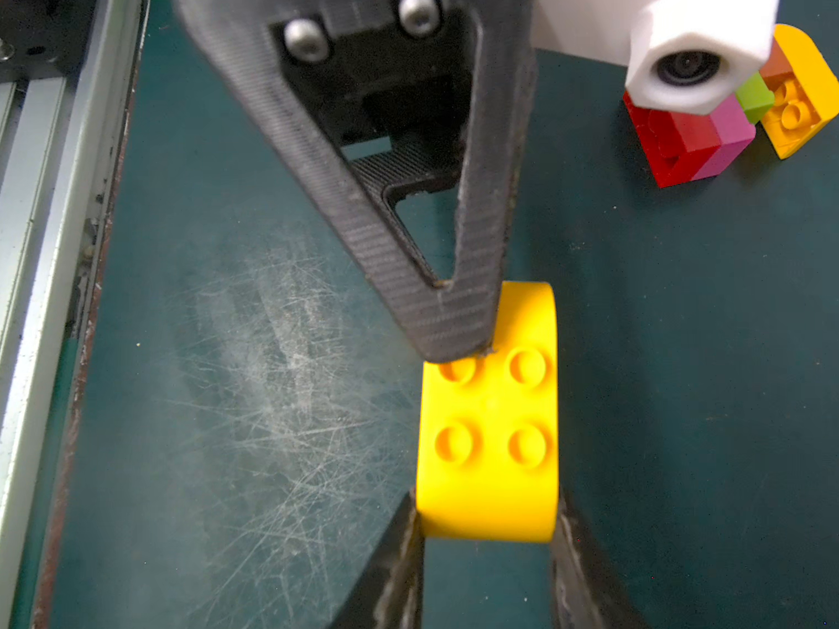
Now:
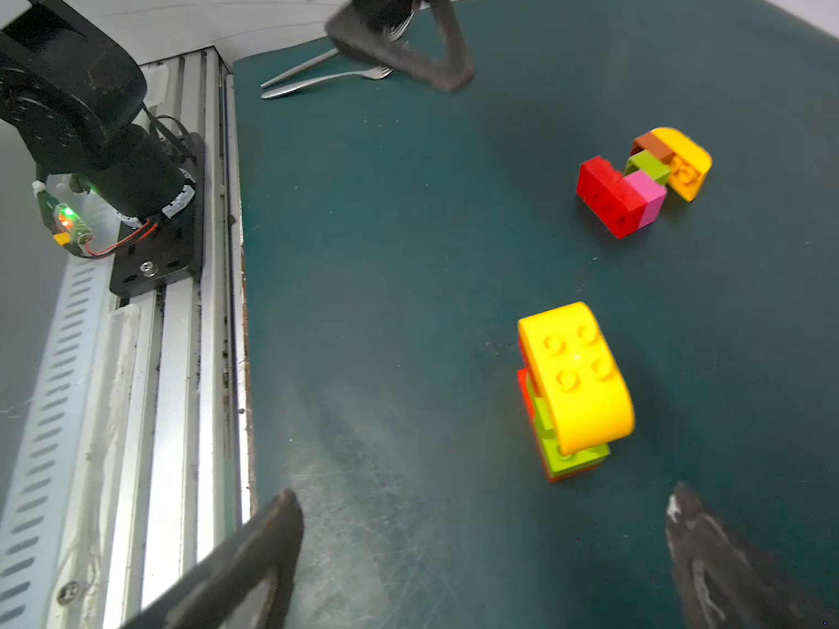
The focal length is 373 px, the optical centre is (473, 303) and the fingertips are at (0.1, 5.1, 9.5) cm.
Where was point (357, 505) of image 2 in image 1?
[201, 454]
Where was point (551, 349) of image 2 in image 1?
[456, 380]
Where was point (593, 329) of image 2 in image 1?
[543, 358]
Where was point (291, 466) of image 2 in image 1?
[134, 380]
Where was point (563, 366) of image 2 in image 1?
[462, 411]
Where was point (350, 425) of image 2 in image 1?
[219, 346]
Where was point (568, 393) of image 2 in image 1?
[454, 472]
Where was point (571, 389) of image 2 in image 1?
[462, 465]
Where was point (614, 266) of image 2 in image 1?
[638, 224]
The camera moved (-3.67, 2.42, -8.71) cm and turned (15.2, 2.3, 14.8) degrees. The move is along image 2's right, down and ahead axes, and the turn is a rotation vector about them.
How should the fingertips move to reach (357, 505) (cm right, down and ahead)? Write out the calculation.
Match in image 1: (201, 454)
Lens distortion: small
With the camera's turn undone = (201, 454) rotated by (-15.2, -2.3, -14.8) degrees = (194, 682)
Disparity in y = 682 - 505 = 177 px
Pixels from centre = 682 - 303 = 379 px
Depth = (focal length × move down - pixels from centre × move ahead) / disparity = (373 × 2.42 - 379 × (-8.71)) / 177 = (902.66 - (-3301.09)) / 177 = 4203.75 / 177 = 23.8 cm
Right of the camera ≈ -7.4 cm
Down from the camera ≈ 12.1 cm
Offset = (right, down, depth) - fingertips = (-7.4, 12.1, 23.8) - (0.1, 5.1, 9.5) = (-7.5, 7.0, 14.3) cm
Between the fingers? no
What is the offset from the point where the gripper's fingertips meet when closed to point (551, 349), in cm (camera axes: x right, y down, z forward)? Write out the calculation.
Match in image 1: (456, 380)
Lens distortion: small
With the camera's turn undone = (456, 380) rotated by (-15.2, -2.3, -14.8) degrees = (475, 495)
Disparity in y = 495 - 349 = 146 px
Pixels from centre = 495 - 303 = 192 px
Depth = (focal length × move down - pixels from centre × move ahead) / disparity = (373 × 2.42 - 192 × (-8.71)) / 146 = (902.66 - (-1672.32)) / 146 = 2574.98 / 146 = 17.6 cm
Right of the camera ≈ 3.7 cm
Down from the camera ≈ 2.0 cm
Offset = (right, down, depth) - fingertips = (3.7, 2.0, 17.6) - (0.1, 5.1, 9.5) = (3.6, -3.1, 8.1) cm
Between the fingers? no
